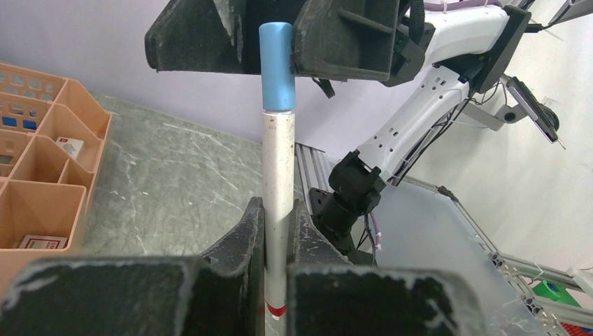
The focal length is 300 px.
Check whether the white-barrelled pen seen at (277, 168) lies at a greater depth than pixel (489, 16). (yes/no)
No

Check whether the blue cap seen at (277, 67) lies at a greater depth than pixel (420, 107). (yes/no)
No

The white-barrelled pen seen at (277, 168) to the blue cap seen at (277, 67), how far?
3.7 cm

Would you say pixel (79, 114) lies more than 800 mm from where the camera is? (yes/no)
No

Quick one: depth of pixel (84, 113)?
49.1 cm

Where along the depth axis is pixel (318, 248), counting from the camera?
8.4 cm

